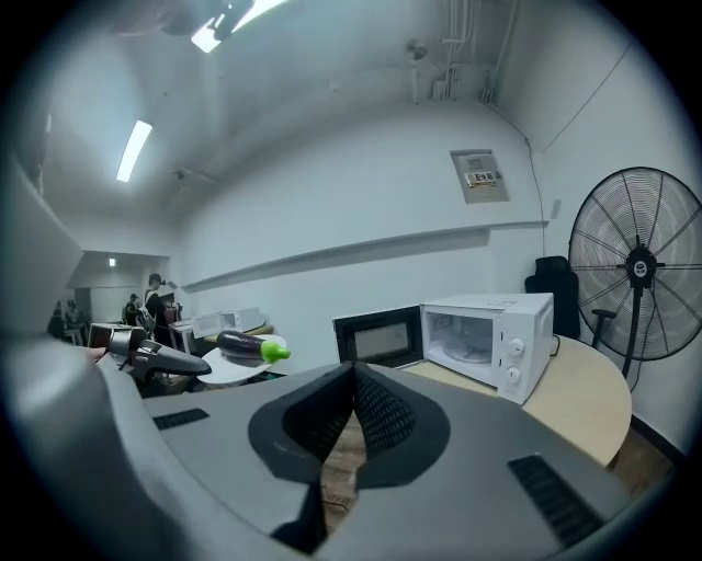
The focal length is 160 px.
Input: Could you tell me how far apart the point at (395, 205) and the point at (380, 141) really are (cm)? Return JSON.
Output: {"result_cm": 74.0}
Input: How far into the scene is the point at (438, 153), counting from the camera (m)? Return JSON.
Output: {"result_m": 1.209}
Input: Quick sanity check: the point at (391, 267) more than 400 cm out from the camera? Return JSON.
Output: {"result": false}
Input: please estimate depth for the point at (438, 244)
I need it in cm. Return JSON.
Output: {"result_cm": 136.2}
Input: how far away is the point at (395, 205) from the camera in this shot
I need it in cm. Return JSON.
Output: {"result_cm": 132.6}
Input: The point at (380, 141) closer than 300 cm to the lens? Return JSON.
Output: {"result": true}
